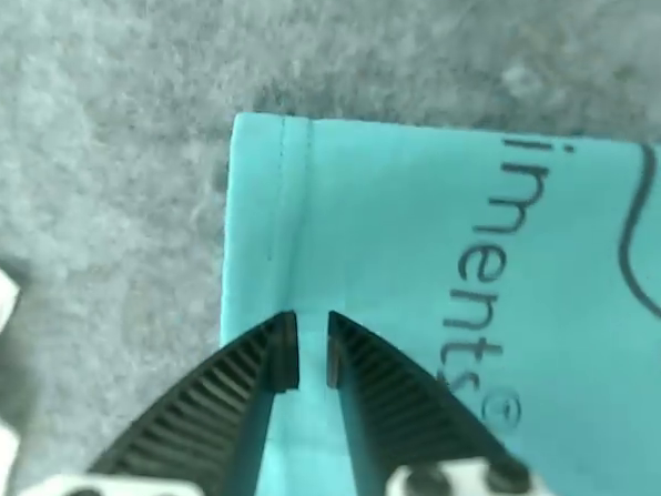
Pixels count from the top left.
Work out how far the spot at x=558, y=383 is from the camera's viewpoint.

About 137 millimeters

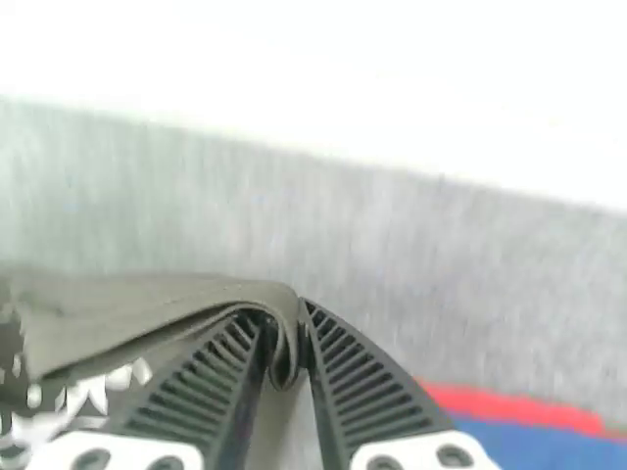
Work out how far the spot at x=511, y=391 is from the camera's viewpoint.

About 364 millimeters

